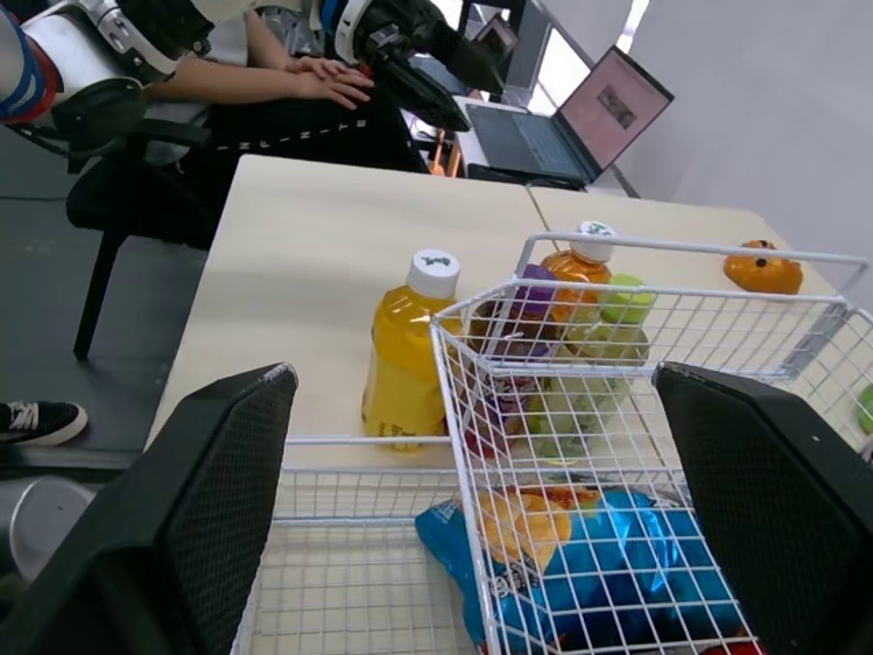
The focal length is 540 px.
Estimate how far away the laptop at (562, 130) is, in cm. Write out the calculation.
Physical span: about 36.4 cm
Endpoints: (488, 161), (665, 89)
Apparent span = sqrt((665 - 488)^2 + (161 - 89)^2) = 191 px
Depth = focal length * physical span / apparent span = 540 * 36.4 / 191 = 102.9 cm
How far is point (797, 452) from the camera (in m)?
0.065
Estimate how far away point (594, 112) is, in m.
1.120
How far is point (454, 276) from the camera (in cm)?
33.4
